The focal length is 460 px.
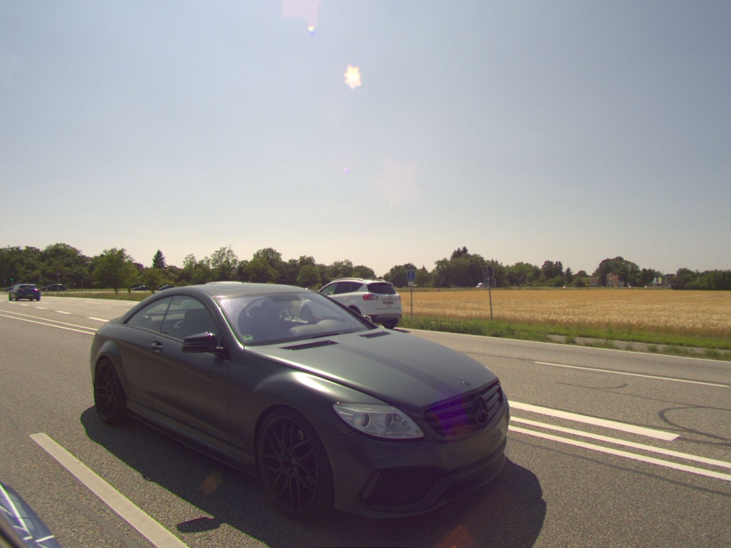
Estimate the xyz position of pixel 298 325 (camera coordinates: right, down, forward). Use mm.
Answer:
(-782, 581, 5294)

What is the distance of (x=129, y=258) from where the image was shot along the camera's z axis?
7245 centimetres

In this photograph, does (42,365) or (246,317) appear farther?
(42,365)

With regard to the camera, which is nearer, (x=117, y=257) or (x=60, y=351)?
(x=60, y=351)

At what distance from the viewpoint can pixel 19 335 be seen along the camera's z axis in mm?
13216

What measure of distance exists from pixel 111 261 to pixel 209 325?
76247mm

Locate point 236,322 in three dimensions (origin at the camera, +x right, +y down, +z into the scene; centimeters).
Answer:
(-149, 54, 526)

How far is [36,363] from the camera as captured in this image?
851 cm

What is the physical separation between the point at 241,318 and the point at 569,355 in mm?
7365

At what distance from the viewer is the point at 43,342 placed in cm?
1134

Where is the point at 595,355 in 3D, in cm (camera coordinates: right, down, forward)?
(503, 175, 995)

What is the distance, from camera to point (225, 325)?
5.55 meters

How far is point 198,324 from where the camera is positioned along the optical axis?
18.4ft

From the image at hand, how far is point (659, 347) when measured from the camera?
13.4 metres

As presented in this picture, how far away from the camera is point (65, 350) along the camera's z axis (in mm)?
10187

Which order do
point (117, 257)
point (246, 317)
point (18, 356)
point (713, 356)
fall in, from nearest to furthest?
point (246, 317), point (18, 356), point (713, 356), point (117, 257)

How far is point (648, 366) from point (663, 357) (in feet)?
6.41

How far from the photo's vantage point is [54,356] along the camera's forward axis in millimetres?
9249

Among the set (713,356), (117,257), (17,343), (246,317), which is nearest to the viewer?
(246,317)

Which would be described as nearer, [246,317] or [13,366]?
[246,317]

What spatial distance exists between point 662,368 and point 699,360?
1972 mm

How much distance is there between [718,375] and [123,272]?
78609 millimetres

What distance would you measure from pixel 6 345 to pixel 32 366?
3.98 metres
